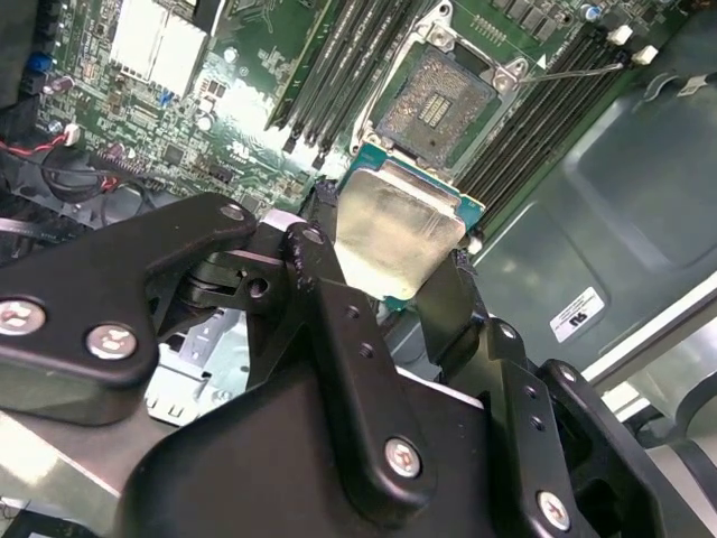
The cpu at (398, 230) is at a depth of 6 in.
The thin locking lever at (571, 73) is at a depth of 10 in.
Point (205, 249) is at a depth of 4 in.
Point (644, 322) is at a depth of 7 in.
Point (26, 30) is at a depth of 9 in.
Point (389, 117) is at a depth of 11 in.
